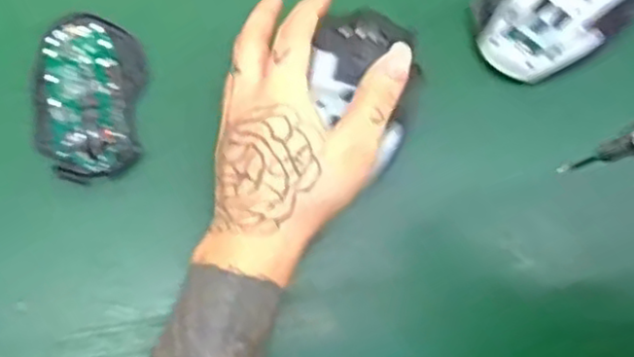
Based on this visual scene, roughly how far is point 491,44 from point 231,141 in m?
0.19

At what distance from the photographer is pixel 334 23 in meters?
0.44

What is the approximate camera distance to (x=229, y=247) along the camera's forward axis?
334 millimetres

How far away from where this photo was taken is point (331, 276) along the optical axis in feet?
1.39

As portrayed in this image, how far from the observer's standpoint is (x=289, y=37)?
0.37m

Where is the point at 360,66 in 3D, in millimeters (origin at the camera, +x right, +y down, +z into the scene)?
(21, -64, 404)

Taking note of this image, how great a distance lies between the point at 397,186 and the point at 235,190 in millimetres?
143

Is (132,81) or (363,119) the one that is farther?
(132,81)

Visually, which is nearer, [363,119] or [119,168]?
[363,119]

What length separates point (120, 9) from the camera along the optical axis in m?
0.66

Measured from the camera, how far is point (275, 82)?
35.4cm

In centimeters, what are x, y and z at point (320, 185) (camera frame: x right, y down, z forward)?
(-0.1, 0.3, 34.5)

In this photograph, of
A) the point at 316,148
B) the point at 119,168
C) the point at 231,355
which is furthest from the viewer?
the point at 119,168

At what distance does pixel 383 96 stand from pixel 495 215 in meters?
0.15

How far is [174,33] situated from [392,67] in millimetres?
368

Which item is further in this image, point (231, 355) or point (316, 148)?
point (316, 148)

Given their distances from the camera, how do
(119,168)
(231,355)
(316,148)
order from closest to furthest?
(231,355) → (316,148) → (119,168)

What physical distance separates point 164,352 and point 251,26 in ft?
0.63

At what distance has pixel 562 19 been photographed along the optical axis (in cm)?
44.5

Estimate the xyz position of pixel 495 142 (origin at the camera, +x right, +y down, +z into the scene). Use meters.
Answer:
(0.108, -0.023, 0.474)

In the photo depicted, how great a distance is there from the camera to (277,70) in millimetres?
357

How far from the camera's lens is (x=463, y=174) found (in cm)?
47.4

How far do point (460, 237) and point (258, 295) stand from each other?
0.606ft
